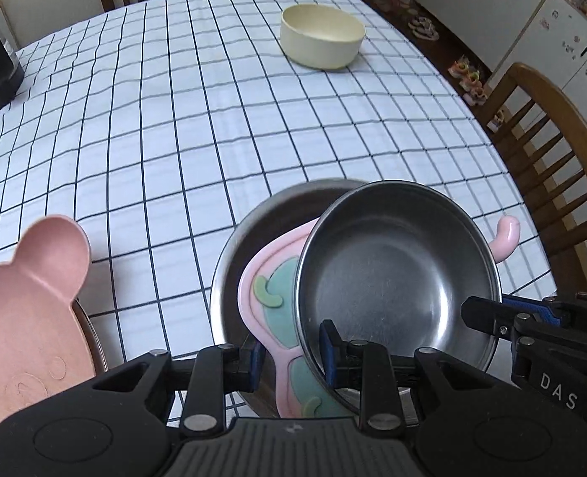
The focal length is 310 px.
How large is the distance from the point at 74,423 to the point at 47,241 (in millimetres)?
205

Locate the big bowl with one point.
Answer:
[263,227]

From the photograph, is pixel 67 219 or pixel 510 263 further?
pixel 510 263

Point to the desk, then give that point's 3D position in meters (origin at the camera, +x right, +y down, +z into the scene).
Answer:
(150, 143), at (-0.151, -0.101, 0.297)

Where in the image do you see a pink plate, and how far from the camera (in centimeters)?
[274,252], 14.1 centimeters

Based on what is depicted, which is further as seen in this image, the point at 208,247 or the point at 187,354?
the point at 208,247

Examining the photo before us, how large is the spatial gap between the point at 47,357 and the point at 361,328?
0.777ft

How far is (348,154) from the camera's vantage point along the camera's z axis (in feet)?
1.056

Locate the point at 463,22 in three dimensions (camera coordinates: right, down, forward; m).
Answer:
(1.196, -1.557, 1.580)

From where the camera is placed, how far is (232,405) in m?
0.212

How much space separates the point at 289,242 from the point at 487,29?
2300mm

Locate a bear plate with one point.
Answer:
[16, 294]

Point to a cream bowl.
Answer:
[322,39]

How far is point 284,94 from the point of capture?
347 mm

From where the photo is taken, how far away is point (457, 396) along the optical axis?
6.1 cm

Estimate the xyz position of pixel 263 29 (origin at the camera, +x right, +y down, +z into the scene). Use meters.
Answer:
(-0.047, -0.327, 0.407)

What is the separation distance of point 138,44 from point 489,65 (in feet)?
7.067

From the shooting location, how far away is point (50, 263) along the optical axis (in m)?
0.190

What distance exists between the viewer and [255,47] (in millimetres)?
382

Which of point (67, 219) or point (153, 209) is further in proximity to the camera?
point (153, 209)

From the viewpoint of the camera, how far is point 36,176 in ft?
0.869

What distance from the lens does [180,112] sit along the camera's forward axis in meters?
0.318
